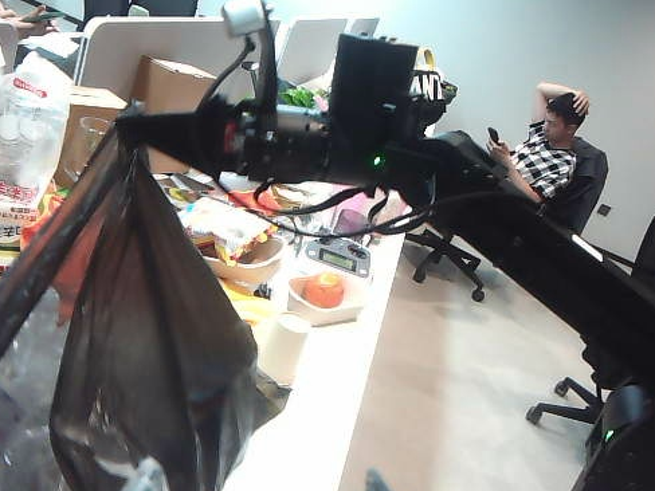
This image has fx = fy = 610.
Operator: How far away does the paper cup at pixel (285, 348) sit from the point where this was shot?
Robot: 0.920 metres.
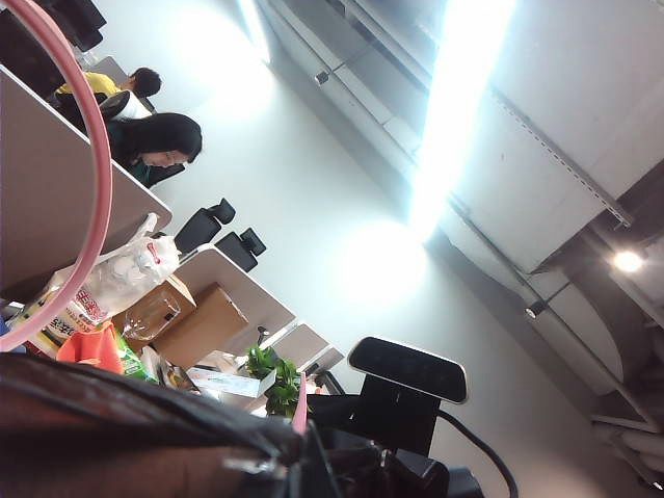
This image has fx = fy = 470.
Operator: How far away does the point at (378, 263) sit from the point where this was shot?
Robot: 5.216 metres.
